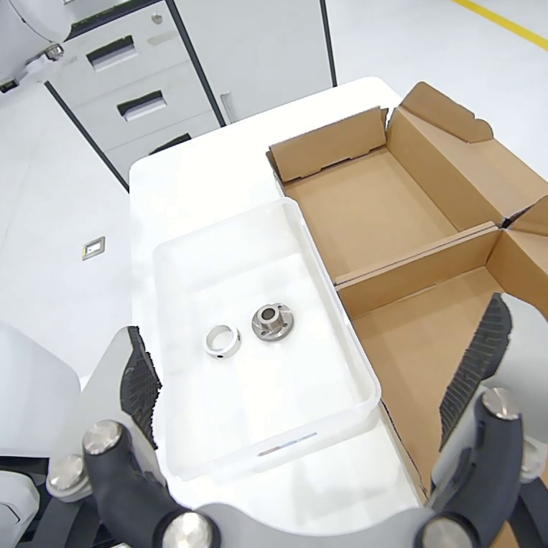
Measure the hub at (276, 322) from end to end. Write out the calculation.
Physical size ≈ 5.6 cm
Edge pixels: (251, 322), (294, 322)
Apparent size = 294 − 251 = 43 px
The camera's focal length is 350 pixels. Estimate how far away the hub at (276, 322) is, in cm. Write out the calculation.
Depth = focal length × physical size ÷ apparent size = 350 × 5.6 ÷ 43 = 45.6 cm
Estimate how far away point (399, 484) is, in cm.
33.8
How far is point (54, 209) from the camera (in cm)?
192.3
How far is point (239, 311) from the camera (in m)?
0.49
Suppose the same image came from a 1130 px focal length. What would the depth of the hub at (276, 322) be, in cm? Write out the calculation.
Depth = focal length × physical size ÷ apparent size = 1130 × 5.6 ÷ 43 = 147.2 cm
